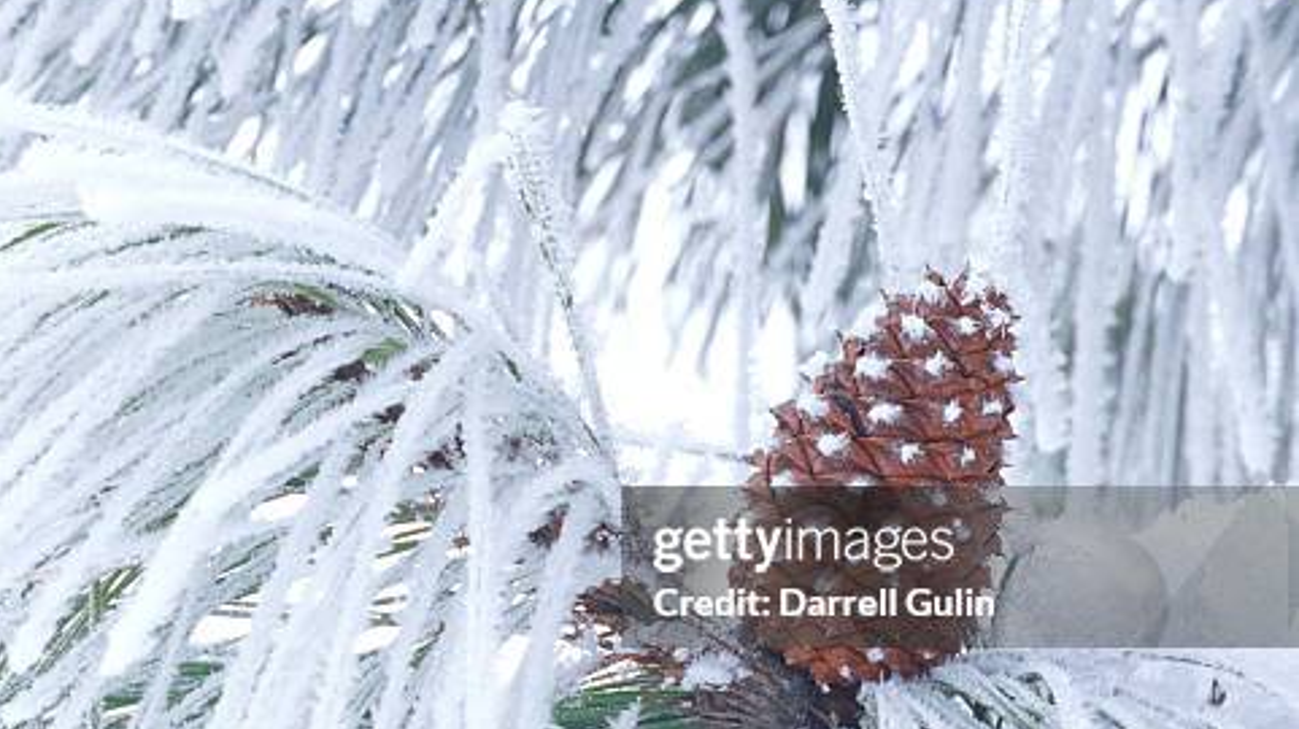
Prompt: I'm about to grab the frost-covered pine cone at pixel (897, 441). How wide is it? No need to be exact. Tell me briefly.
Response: The width of the frost-covered pine cone at pixel (897, 441) is 5cm.

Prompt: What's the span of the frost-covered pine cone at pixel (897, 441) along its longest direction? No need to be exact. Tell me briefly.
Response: End to end, the frost-covered pine cone at pixel (897, 441) spans about 10cm.

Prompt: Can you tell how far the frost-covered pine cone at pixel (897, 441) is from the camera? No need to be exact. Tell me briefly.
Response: The depth of the frost-covered pine cone at pixel (897, 441) is 82cm.

